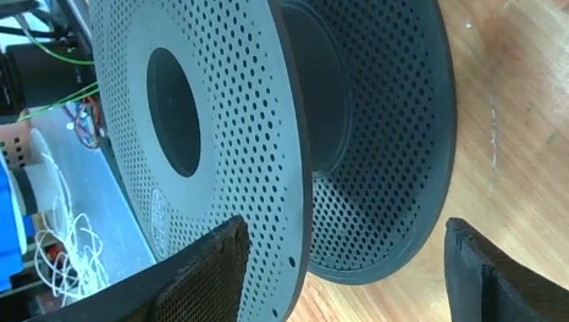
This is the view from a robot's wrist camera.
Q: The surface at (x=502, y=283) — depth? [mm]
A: 89 millimeters
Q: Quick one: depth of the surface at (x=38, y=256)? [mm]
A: 952 millimeters
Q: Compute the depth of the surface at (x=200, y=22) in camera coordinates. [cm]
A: 17.9 centimeters
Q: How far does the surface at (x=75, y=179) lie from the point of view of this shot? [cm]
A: 79.6 centimeters
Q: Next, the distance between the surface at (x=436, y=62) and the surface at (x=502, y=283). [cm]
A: 10.8 centimeters
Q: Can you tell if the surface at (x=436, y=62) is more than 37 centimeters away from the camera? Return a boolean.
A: False
